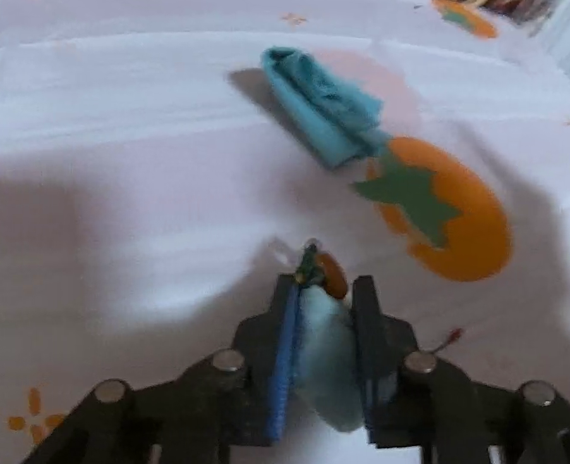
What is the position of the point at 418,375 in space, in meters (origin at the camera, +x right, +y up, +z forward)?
(0.027, -0.031, 0.075)

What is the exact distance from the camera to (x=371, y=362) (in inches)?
3.25

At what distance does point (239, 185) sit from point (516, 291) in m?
0.138

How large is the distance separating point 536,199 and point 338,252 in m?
0.146

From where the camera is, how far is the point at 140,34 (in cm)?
21.0

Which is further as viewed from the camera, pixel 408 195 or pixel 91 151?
pixel 408 195

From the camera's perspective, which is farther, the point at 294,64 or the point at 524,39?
the point at 524,39

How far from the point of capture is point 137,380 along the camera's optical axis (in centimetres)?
10.9

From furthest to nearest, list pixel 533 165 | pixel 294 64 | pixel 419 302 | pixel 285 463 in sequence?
pixel 533 165
pixel 294 64
pixel 419 302
pixel 285 463

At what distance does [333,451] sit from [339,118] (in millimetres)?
140

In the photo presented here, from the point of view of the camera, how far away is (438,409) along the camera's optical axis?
2.51 inches

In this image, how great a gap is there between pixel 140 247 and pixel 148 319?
2.8 centimetres

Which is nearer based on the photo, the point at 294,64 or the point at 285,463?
the point at 285,463

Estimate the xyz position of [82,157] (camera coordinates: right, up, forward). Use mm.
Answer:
(-89, 30, 150)

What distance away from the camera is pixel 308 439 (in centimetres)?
11.0

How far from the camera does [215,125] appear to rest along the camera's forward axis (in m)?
0.178

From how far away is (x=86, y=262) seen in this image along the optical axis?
0.412 feet

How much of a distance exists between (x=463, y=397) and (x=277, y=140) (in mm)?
144

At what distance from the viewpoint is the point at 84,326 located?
11.3 centimetres

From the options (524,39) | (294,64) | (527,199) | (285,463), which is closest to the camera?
(285,463)

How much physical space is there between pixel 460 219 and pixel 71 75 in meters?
0.220

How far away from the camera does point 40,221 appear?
0.422 feet

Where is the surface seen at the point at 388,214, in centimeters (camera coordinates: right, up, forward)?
(4.6, 0.7, 16.9)
